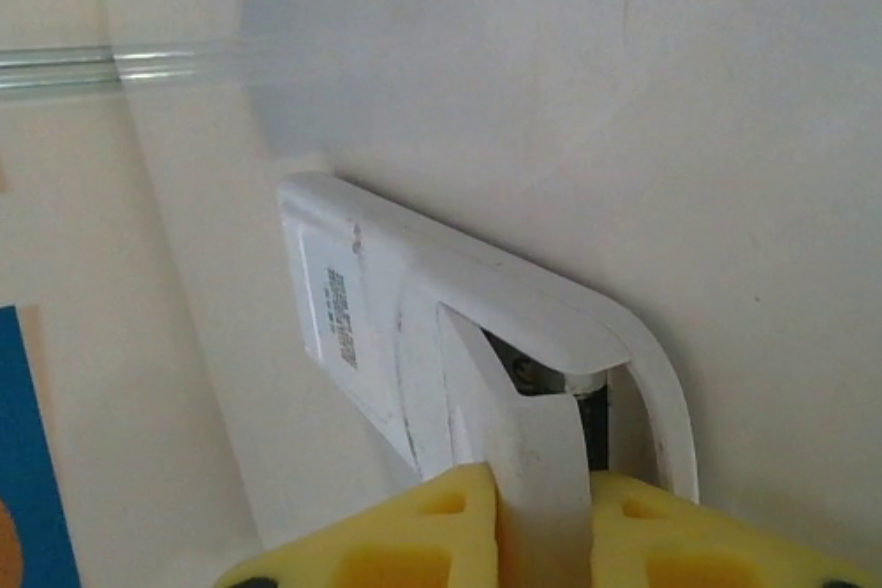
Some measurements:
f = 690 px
If the remote at (x=360, y=300) is the reference, is the thin white battery cover at (x=536, y=428) farther from the camera or closer?
Answer: closer
In this image, should the gripper shift left or right to narrow the gap between itself and the remote at (x=360, y=300)?
Answer: left
To be placed on the thin white battery cover at (x=536, y=428), does the remote at (x=360, y=300) have to go down or up in the frame?
Answer: down
The remote at (x=360, y=300) is the target. Which way does the thin white battery cover at (x=536, y=428) have to move in the image to reach it, right or left?
Answer: left
